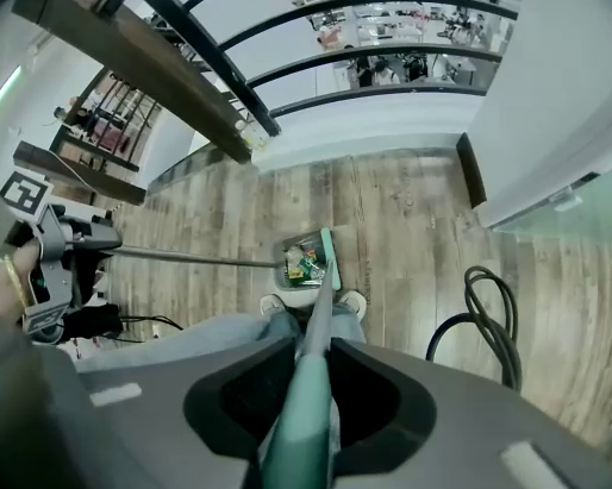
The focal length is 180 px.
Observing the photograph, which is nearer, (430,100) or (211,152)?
(430,100)

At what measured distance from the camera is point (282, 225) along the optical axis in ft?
2.846

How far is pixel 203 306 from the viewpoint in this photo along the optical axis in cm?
97.0

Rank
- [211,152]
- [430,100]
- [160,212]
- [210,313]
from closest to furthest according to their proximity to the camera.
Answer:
[430,100]
[210,313]
[211,152]
[160,212]

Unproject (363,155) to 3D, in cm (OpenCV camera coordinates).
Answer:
(27.0, -42.6, 78.7)

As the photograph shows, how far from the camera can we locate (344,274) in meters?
0.731

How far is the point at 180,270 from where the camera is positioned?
3.576ft

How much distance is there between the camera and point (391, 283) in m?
0.662

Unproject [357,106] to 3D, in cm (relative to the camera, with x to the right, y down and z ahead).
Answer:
(24.1, -66.6, 73.2)

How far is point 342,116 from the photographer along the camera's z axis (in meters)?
0.751

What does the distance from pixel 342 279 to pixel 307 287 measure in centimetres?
15.6

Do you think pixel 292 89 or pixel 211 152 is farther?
pixel 211 152

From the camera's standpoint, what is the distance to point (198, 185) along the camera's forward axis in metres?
1.165

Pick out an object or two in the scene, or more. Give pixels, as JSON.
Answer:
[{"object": "broom handle", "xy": [293, 483]}, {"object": "looped black hose", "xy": [487, 311]}]

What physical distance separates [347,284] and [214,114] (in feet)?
3.064

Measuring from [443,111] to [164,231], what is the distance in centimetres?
192.3

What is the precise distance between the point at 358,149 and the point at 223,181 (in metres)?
0.826

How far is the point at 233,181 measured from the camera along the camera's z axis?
3.399 feet
